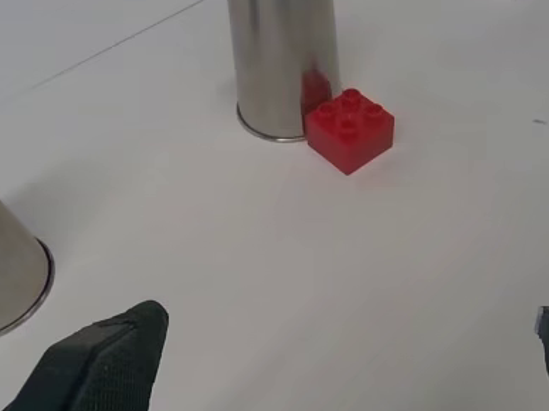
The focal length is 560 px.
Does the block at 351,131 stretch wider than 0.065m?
No.

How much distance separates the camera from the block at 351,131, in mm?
260mm.

